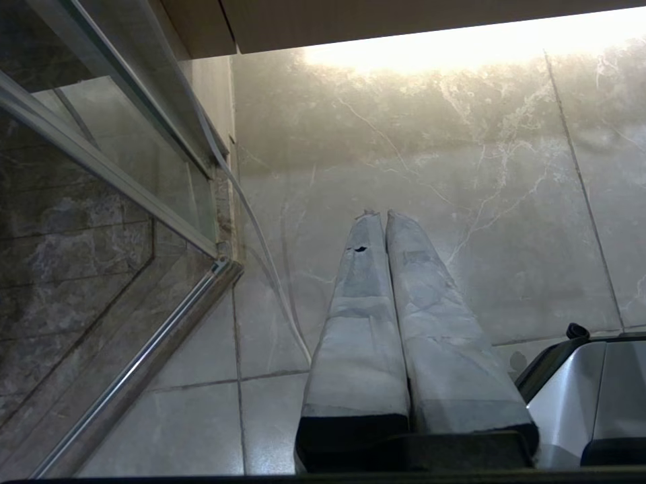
### Could you estimate how far the point at [73, 120] is from the camera?
a) 7 cm b) 15 cm c) 65 cm d) 31 cm
d

### Estimate how far from the lens the point at [577, 129] is.
a) 63 cm b) 285 cm c) 607 cm d) 134 cm
a

### Give me the depth of the point at [76, 32].
a) 9 cm b) 34 cm c) 17 cm
b

### How far off is the point at [496, 81] from the point at [387, 84]?
a) 9 cm b) 17 cm
b

### From the camera, how far is the point at [387, 84]?
a) 36 cm b) 67 cm c) 19 cm d) 125 cm
b

